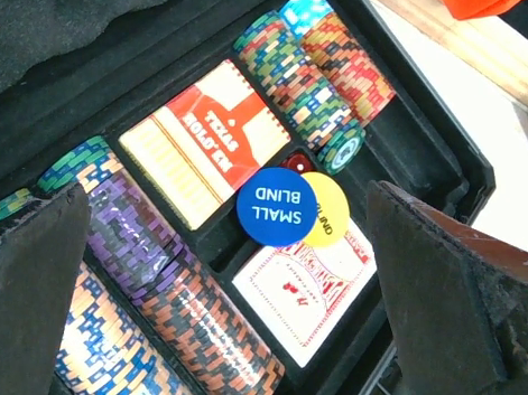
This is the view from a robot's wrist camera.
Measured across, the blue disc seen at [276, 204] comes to 48 millimetres.
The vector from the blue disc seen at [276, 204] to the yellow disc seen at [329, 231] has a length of 40 millimetres.
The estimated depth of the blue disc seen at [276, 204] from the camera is 289 millimetres.
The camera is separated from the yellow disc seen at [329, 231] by 300 millimetres.
